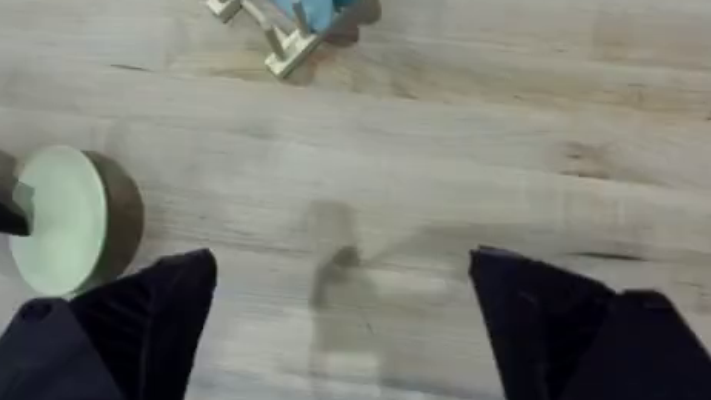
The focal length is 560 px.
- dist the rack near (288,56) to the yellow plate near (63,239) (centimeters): 22.4
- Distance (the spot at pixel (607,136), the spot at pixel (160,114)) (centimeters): 35.1
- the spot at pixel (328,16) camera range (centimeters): 38.7
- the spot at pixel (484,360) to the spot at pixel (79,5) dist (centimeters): 43.5
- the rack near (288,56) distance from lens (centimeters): 44.2
